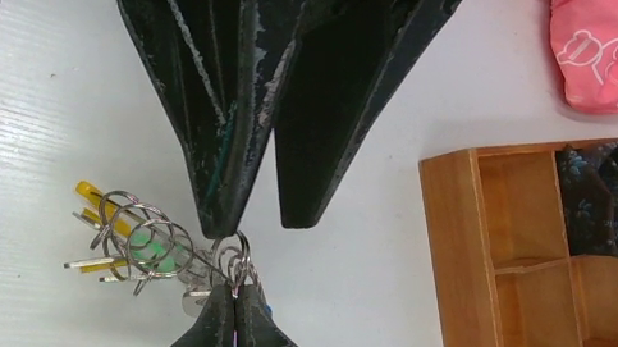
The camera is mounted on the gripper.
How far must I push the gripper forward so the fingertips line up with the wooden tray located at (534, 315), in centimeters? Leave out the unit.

12

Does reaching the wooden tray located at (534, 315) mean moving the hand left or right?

right

